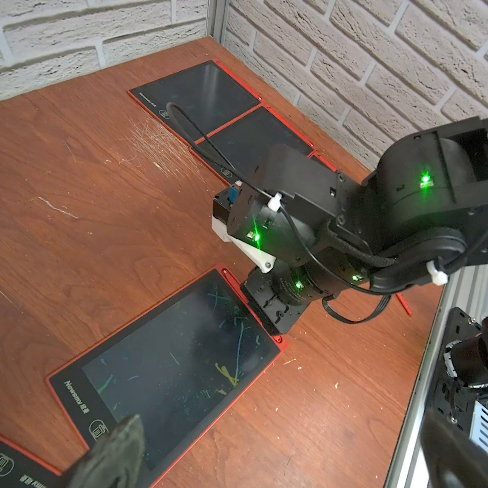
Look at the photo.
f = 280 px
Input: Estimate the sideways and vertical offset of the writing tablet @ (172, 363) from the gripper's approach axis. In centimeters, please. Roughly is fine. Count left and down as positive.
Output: [13, 15]
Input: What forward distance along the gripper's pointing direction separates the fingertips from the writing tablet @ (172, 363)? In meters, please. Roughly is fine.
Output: 0.18
